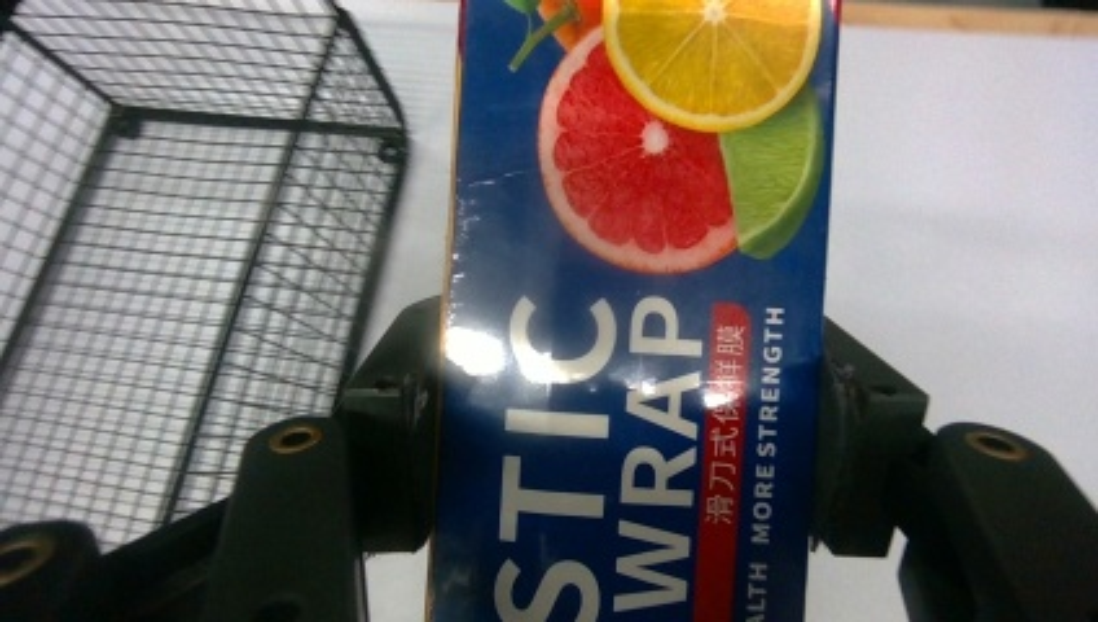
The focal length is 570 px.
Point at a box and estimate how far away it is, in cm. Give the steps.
Position in the image: (643, 187)
Edge pixels: (446, 300), (821, 321)
Apparent size = √((821 − 446)² + (321 − 300)²) = 376 px
Real size ≈ 4.6 cm
Distance = focal length × real size / apparent size = 570 × 4.6 / 376 = 7.0 cm
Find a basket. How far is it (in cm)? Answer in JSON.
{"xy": [203, 138], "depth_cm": 35.1}
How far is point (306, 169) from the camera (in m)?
0.34
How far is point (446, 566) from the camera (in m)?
0.07
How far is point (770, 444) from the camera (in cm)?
6.7
